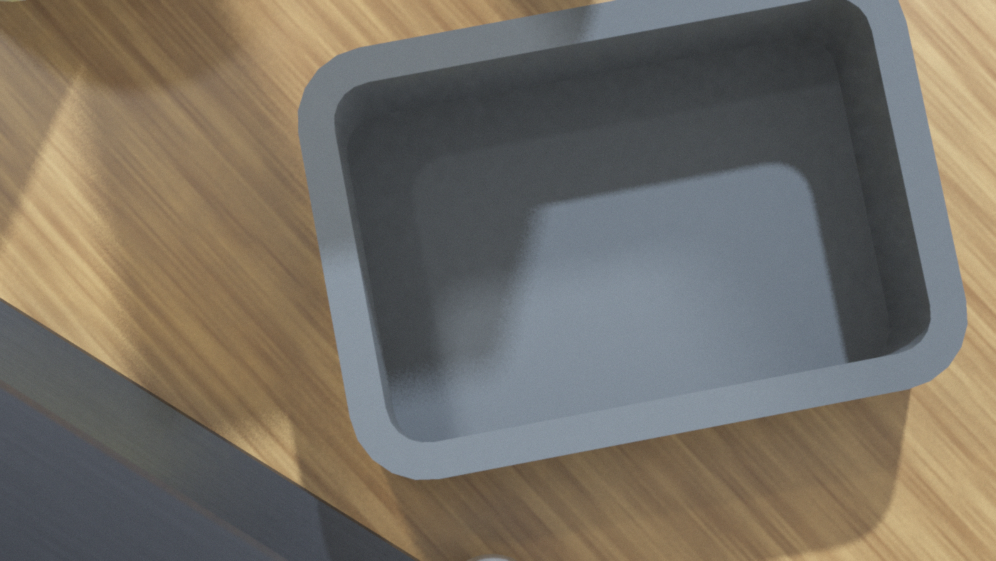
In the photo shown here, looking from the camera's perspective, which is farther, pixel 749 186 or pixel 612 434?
pixel 749 186

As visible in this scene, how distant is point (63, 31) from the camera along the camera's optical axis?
389mm

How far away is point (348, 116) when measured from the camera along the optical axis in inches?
14.51

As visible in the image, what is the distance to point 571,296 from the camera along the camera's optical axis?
381 millimetres

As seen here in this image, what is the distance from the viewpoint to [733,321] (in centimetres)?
38.1

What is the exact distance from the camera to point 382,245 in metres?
0.382

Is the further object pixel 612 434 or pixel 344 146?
pixel 344 146

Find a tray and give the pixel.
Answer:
[626, 226]

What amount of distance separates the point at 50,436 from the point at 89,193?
158mm

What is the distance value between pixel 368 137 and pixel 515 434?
0.078 metres

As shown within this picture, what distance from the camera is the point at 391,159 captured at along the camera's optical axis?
1.259 feet

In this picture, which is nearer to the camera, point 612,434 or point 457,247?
point 612,434

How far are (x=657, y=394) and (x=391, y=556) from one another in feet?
0.212

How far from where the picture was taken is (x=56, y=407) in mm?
373

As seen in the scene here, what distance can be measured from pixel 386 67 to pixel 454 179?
0.133 ft

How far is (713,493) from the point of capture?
38.1 centimetres

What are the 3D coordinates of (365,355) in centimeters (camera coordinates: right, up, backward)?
(-2.5, -1.4, -34.5)

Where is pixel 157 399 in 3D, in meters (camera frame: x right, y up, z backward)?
(-0.070, -0.024, -0.373)
